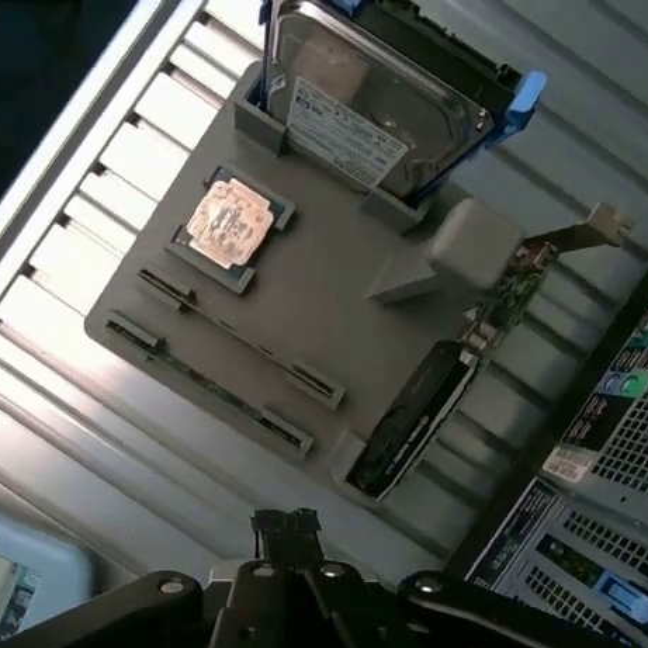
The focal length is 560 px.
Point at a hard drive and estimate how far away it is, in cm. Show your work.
Pixel: (383, 97)
Edge pixels: (268, 31), (480, 148)
Apparent size = sqrt((480 - 268)^2 + (148 - 31)^2) = 242 px
Physical size: about 10.3 cm
Distance = focal length * physical size / apparent size = 560 * 10.3 / 242 = 23.8 cm
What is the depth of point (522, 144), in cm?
36.1
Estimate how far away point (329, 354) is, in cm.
35.0
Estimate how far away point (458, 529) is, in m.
0.360
